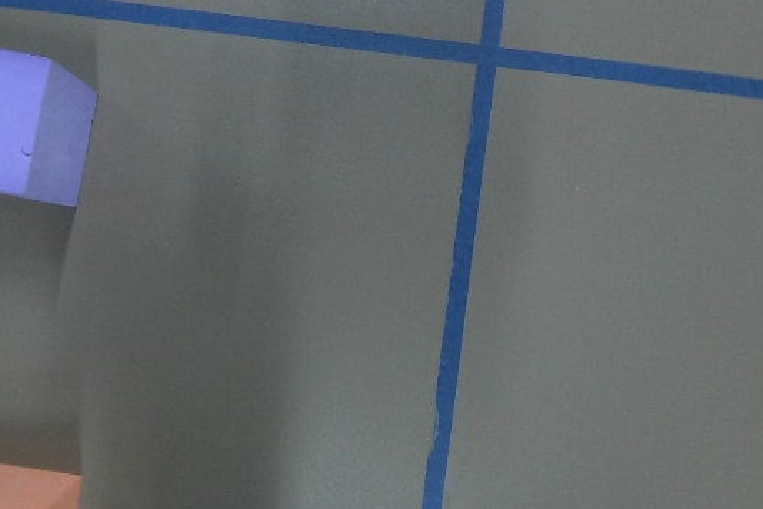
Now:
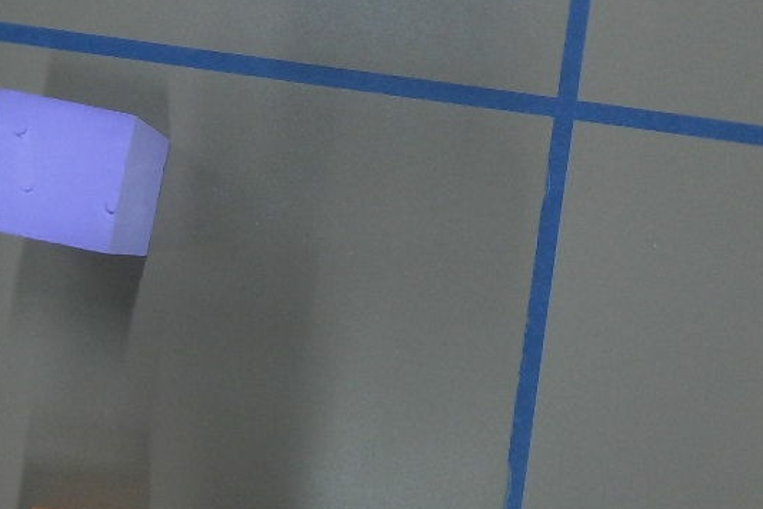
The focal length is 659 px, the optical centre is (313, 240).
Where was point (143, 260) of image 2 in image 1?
[73, 212]
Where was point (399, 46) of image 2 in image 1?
out of view
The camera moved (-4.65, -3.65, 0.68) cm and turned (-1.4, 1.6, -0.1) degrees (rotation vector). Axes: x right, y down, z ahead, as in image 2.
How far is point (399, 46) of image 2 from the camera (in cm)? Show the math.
In image 1: out of view, so can't triangulate
Depth ≈ 33.7 cm
